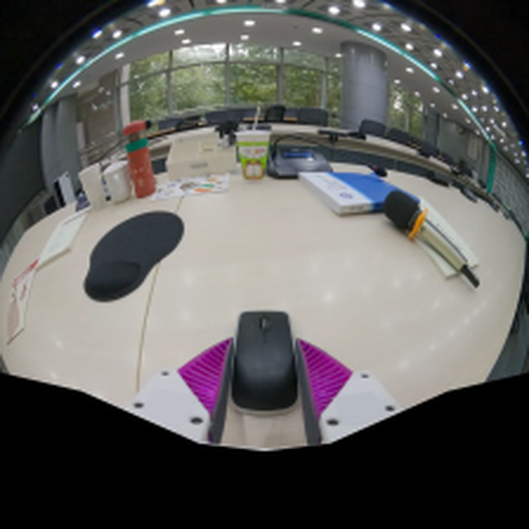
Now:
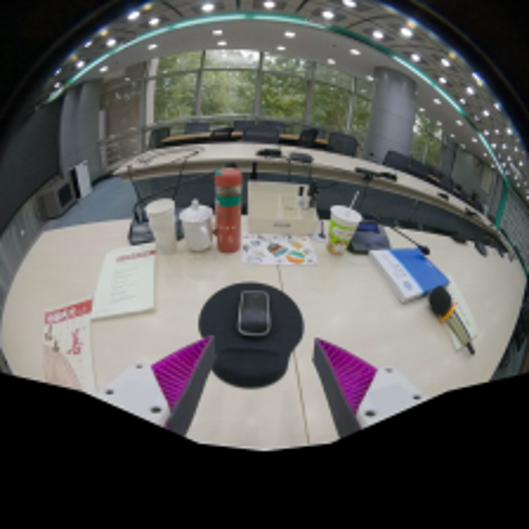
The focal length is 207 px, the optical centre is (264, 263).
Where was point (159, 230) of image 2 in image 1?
[88, 187]
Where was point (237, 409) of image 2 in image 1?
[87, 322]
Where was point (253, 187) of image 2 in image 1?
[177, 141]
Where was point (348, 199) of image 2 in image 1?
hidden
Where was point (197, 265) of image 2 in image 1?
[113, 211]
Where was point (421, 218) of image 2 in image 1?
hidden
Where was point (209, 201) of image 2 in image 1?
hidden
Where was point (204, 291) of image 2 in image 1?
[108, 227]
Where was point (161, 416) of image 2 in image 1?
on the gripper
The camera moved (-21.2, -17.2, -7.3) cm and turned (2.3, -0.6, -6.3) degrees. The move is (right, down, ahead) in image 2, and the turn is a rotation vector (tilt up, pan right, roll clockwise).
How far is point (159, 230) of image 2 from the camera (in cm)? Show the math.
In image 1: (88, 187)
Lens distortion: too large to triangulate
Depth by eye ≈ 48.3 cm
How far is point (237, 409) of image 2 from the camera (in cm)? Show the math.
In image 1: (87, 322)
Lens distortion: too large to triangulate
Depth by eye ≈ 26.9 cm
